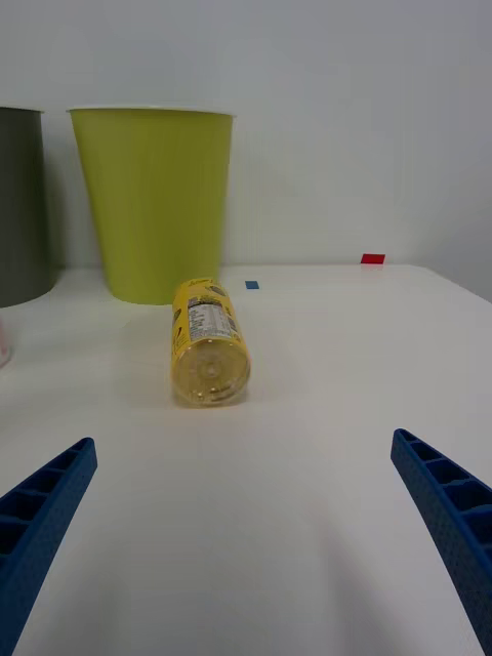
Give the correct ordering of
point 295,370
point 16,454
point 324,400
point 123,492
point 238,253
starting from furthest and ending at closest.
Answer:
point 238,253, point 295,370, point 324,400, point 16,454, point 123,492

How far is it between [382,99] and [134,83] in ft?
1.207

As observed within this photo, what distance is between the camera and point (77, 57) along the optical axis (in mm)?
532

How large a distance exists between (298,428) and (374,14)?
0.586 m

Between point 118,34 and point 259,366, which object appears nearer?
point 259,366

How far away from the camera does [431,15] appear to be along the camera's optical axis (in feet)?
1.842

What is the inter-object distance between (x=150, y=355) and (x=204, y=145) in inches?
9.85

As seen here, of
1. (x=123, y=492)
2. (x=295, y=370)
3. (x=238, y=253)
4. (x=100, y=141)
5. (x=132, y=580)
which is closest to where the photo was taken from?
(x=132, y=580)

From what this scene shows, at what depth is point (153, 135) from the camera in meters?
0.430

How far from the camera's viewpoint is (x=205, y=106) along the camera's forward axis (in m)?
0.582

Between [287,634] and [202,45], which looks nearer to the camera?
[287,634]

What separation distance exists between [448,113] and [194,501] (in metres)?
0.686

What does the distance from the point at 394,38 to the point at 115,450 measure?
0.654 metres

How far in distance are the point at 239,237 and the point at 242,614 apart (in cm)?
57.8

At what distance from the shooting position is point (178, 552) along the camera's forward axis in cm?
21.3

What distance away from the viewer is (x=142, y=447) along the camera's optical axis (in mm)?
286

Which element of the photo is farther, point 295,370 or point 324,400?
point 295,370

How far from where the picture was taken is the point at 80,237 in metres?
0.645

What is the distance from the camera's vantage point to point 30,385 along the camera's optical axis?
0.351 metres

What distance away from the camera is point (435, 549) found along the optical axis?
8.60 inches

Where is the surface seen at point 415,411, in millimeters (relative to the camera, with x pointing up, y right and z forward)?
(-69, 142, 333)

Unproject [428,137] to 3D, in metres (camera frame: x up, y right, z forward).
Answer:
(0.309, 0.298, 0.643)

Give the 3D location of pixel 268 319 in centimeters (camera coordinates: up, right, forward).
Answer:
(1.2, 2.9, 50.0)
